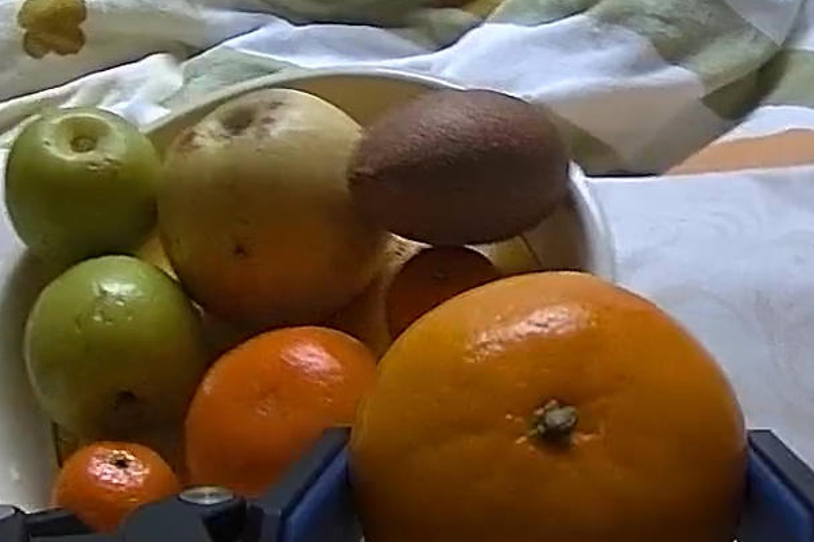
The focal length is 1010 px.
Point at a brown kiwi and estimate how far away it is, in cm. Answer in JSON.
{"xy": [456, 169], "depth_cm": 24.9}
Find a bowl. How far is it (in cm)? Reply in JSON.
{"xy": [6, 430], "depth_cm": 25.3}
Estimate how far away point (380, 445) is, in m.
0.117
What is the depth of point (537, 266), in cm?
27.4
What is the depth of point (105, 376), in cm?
24.2
